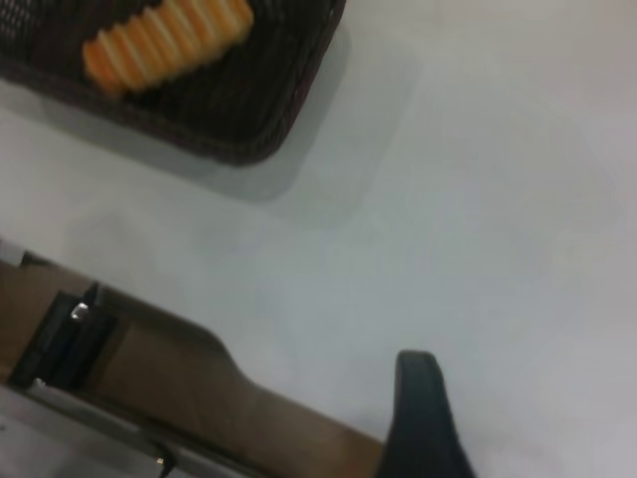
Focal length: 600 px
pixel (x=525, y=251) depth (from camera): 51 cm
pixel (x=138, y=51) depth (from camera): 50 cm
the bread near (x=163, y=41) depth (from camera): 50 cm
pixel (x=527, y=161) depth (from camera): 53 cm
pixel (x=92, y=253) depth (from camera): 52 cm
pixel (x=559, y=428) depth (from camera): 48 cm
